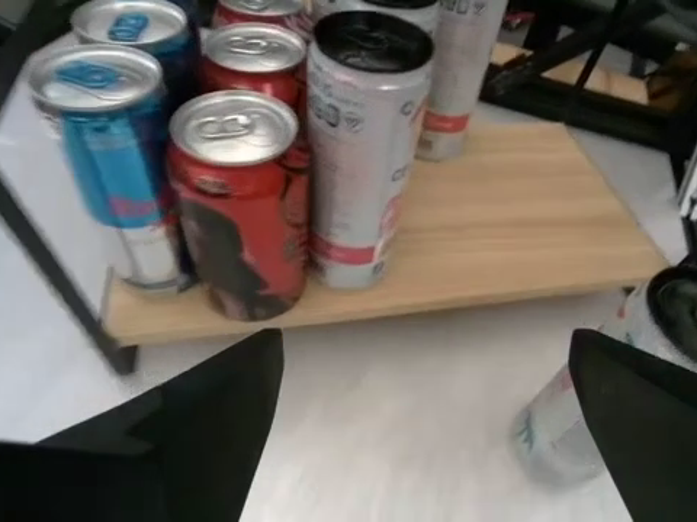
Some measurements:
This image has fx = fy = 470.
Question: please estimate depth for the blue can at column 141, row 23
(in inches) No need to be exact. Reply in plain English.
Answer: Estimated at 9 in.

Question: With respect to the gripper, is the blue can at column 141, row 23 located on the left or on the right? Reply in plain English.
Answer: Left, that's it.

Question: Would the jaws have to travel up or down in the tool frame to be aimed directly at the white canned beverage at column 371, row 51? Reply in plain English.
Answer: Move up.

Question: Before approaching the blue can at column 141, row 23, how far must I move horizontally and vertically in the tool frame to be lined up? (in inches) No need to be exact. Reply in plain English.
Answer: Go 5 in left and 4 in up.

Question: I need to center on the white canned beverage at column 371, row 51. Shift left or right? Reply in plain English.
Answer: The answer is left.

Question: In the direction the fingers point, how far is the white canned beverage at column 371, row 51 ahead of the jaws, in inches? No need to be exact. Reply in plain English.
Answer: About 5 in, forward only.

